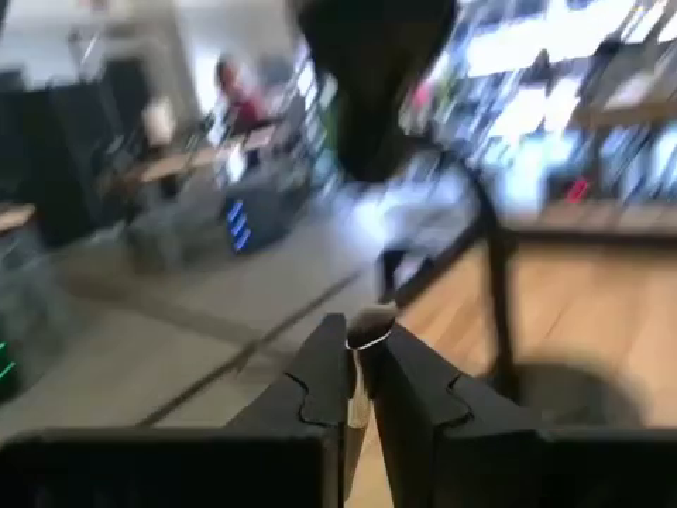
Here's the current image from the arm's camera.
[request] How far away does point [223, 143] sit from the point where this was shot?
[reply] Looks like 3975 millimetres.
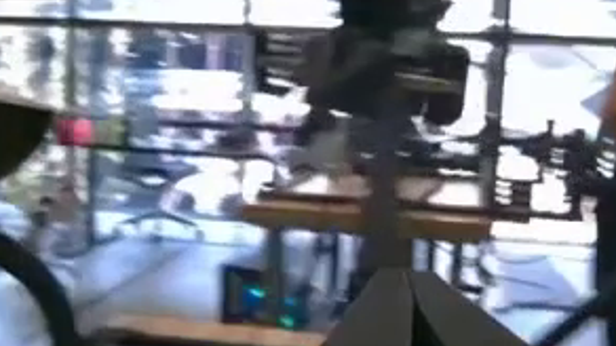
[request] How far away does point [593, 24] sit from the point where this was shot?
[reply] Looks like 4230 millimetres.
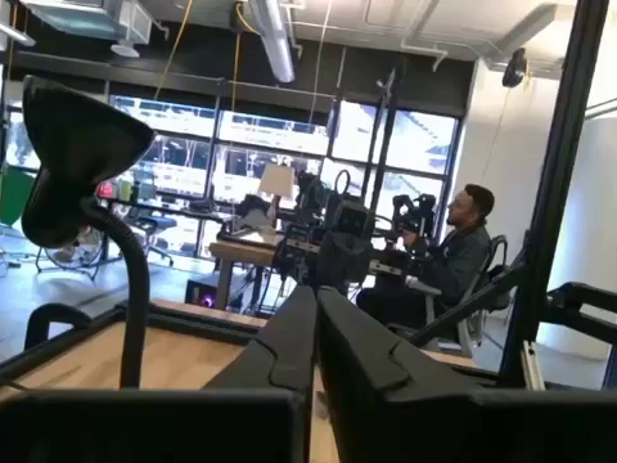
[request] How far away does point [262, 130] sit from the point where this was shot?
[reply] Looks like 4649 millimetres.
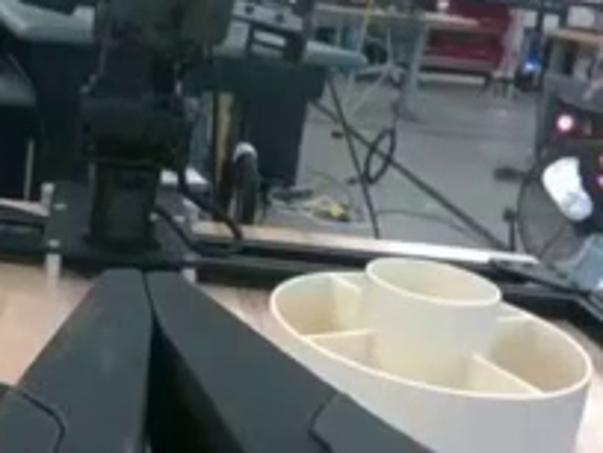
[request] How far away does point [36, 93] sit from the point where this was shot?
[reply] Looks like 1093 millimetres.
